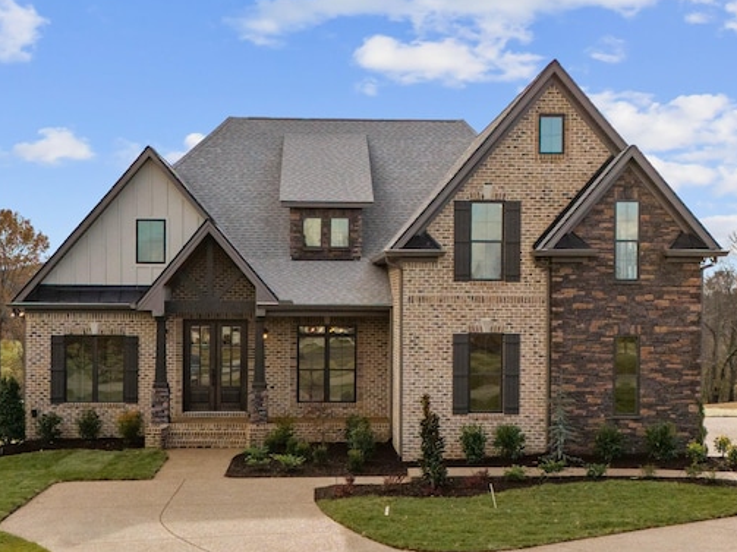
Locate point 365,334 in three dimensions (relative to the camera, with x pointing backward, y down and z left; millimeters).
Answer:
(-17605, 1519, 83)

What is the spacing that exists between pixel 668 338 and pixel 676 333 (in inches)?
8.2

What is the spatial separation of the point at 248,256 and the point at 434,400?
6366 millimetres

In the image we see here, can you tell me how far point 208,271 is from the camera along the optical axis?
631 inches

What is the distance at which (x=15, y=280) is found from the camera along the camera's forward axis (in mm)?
35043

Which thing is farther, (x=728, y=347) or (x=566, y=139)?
(x=728, y=347)

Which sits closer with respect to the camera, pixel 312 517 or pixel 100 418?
pixel 312 517

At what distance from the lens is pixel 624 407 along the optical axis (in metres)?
15.1

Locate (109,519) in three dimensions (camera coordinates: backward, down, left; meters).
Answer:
(-10.49, 3.83, 4.09)

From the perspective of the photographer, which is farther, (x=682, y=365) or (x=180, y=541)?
(x=682, y=365)

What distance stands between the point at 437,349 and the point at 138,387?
776 cm

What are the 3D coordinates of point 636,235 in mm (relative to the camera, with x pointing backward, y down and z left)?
(-15163, -893, -5845)

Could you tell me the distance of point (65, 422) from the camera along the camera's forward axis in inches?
667

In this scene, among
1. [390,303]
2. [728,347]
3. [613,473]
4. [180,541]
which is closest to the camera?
[180,541]

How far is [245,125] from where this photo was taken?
2174 centimetres

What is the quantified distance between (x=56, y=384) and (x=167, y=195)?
18.3 feet

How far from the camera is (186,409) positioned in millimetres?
17562

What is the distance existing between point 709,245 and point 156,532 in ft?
41.0

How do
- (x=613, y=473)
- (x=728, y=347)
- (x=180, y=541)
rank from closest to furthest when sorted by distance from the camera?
(x=180, y=541), (x=613, y=473), (x=728, y=347)

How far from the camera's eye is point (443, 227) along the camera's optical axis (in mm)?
15062

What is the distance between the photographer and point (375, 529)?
32.1ft

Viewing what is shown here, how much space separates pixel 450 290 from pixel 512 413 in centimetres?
301

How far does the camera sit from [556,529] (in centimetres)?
980
